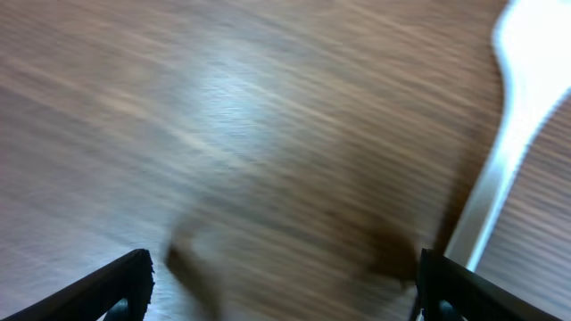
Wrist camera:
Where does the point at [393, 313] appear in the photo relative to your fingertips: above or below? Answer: Below.
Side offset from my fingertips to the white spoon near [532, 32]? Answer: Right: 0.081 m.
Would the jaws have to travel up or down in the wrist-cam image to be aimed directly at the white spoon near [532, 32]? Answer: Up.
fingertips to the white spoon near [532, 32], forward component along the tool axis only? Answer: Around 0.032 m.
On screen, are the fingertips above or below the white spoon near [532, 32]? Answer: Below.
